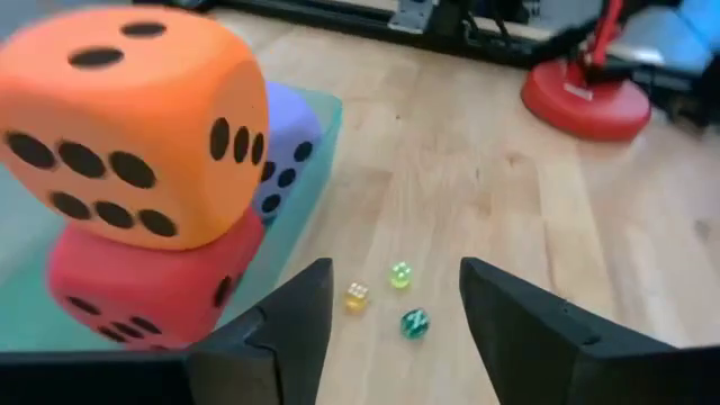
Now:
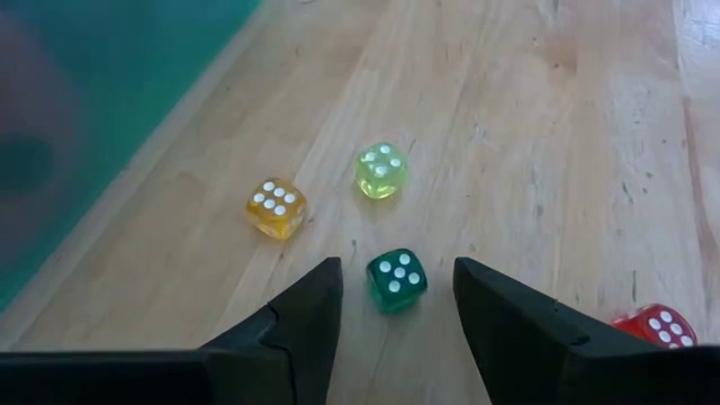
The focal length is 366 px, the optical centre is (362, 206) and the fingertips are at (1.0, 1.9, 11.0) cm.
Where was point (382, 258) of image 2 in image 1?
[408, 314]
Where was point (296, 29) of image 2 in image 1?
[344, 201]
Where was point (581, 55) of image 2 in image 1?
[493, 203]
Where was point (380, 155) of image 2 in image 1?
[400, 267]
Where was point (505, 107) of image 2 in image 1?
[456, 236]
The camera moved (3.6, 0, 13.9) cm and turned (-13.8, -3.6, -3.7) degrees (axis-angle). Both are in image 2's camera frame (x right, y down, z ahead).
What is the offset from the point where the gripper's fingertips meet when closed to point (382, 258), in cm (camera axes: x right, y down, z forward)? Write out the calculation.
Match in image 1: (408, 314)
Lens distortion: small
With the camera's turn undone = (408, 314) rotated by (13.8, 3.6, 3.7) degrees = (425, 227)
Parallax in x = 425 - 382 = 43 px
Pixels from centre = 425 - 362 = 63 px
Depth = (focal length * move right - pixels from centre * move ahead) / parallax = (366 * 3.6 - 63 * 13.9) / 43 = (1317.6 - 875.7) / 43 = 441.9 / 43 = 10.3 cm
Right of the camera = (x - centre x) * depth / focal length = (382 - 362) * 10.3 / 366 = 0.6 cm
Down from the camera = (y - centre y) * depth / focal length = (258 - 206) * 10.3 / 366 = 1.5 cm
Offset = (right, down, depth) - fingertips = (0.6, 1.5, 10.3) - (1.0, 1.9, 11.0) = (-0.4, -0.4, -0.7) cm
Between the fingers? yes
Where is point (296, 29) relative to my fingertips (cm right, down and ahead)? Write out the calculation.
Match in image 1: (344, 201)
Lens distortion: small
With the camera's turn undone = (344, 201) rotated by (13.8, 3.6, 3.7) degrees = (370, 110)
Parallax in y = 110 - 29 = 81 px
Pixels from centre = 110 - 206 = -96 px
Depth = (focal length * move down - pixels from centre * move ahead) / parallax = (366 * 0 - (-96) * 13.9) / 81 = (0 - (-1334.4)) / 81 = 1334.4 / 81 = 16.5 cm
Right of the camera = (x - centre x) * depth / focal length = (296 - 362) * 16.5 / 366 = -3.0 cm
Down from the camera = (y - centre y) * depth / focal length = (29 - 206) * 16.5 / 366 = -8.0 cm
Offset = (right, down, depth) - fingertips = (-3.0, -8.0, 16.5) - (1.0, 1.9, 11.0) = (-4.0, -9.9, 5.5) cm
Between the fingers? no
